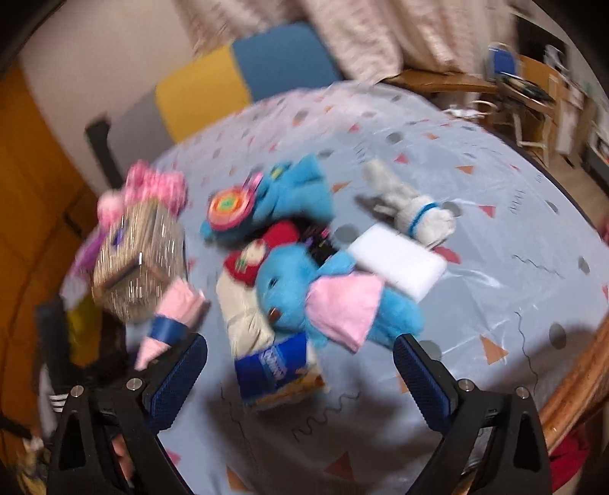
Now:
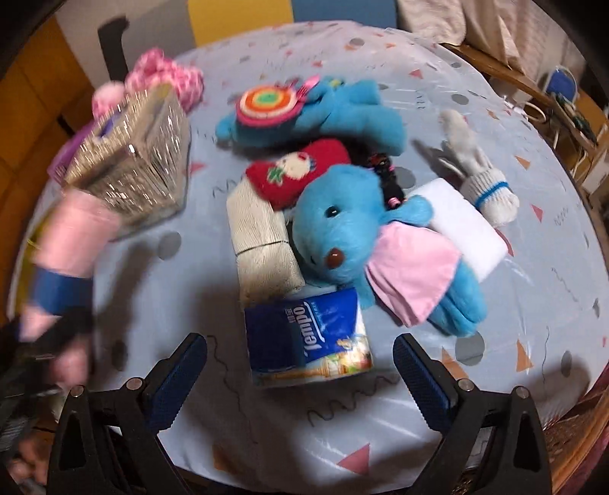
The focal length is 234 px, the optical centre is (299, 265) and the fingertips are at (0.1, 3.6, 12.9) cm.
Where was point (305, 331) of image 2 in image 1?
[273, 368]
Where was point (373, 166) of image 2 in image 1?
[311, 236]
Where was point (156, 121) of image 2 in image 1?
[153, 233]
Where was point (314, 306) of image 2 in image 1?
[277, 349]
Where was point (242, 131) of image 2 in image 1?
[216, 232]
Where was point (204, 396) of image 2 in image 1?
[217, 428]
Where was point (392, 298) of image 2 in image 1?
[334, 332]
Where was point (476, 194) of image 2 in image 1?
[407, 224]
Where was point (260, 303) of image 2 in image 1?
[244, 355]
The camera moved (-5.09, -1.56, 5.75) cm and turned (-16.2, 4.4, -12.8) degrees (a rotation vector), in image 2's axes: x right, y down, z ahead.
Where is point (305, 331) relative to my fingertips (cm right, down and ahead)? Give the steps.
Same point in image 1: (273, 368)
Lens distortion: too large to triangulate
Depth by eye ~ 13.2 cm
Right of the camera = (x - centre x) * depth / focal length = (305 - 299) * 13.2 / 234 = 0.3 cm
Down from the camera = (y - centre y) * depth / focal length = (331 - 265) * 13.2 / 234 = 3.7 cm
From the fingertips = (right, down, depth) - fingertips = (0.3, 3.7, 13.2) - (0.1, 3.6, 12.9) = (0.2, 0.1, 0.3) cm
Between the fingers? yes
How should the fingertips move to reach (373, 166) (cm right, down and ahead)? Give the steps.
Same point in image 1: (311, 236)
Lens distortion: too large to triangulate
Depth by eye ~ 16.2 cm
Right of the camera ~ 5.7 cm
Down from the camera ~ -7.7 cm
From the fingertips = (right, down, depth) - fingertips = (5.7, -7.7, 16.2) - (0.1, 3.6, 12.9) = (5.6, -11.3, 3.3) cm
Between the fingers? no
